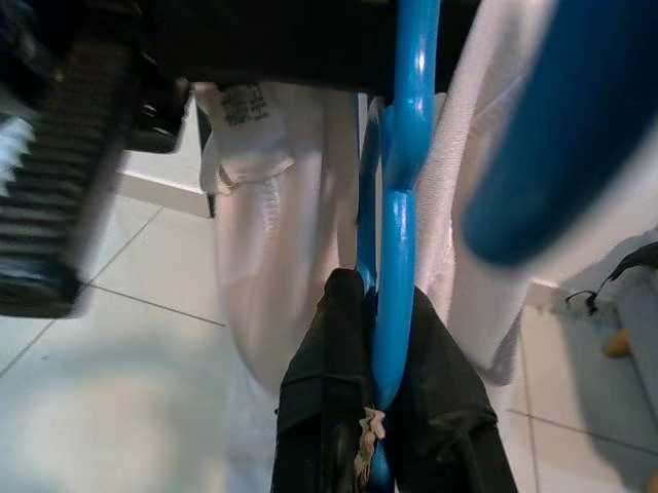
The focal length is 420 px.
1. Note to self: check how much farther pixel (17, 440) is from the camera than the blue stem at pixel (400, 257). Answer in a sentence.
Depth difference is 71.7 cm.
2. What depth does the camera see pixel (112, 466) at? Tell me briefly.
77.1 cm, roughly.
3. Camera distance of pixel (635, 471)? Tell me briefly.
Close to 86.3 cm.
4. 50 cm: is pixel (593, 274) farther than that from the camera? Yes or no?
yes
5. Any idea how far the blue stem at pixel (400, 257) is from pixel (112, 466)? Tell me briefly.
Looks like 91.5 cm.
